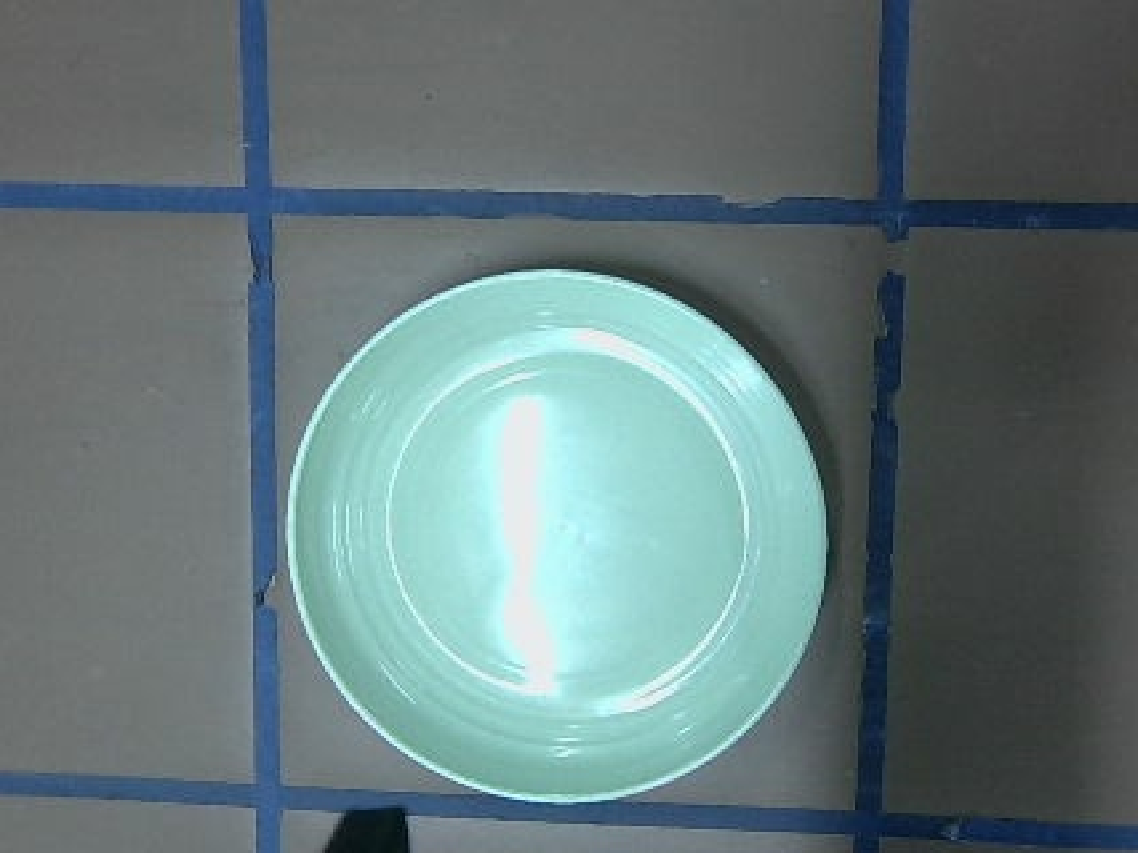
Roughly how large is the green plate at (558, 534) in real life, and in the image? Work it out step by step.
Physical span ~ 20.3 cm
Opposite edges: (286, 535), (827, 535)
Span in pixels = 827 - 286 = 541 px
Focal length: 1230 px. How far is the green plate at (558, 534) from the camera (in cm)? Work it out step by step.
Distance from the camera = focal length * physical span / span in pixels = 1230 * 20.3 / 541 = 46.2 cm
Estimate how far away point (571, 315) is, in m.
0.46
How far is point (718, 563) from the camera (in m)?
0.48
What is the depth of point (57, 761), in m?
0.51
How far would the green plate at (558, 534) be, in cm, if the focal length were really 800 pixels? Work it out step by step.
Distance from the camera = focal length * physical span / span in pixels = 800 * 20.3 / 541 = 30.0 cm
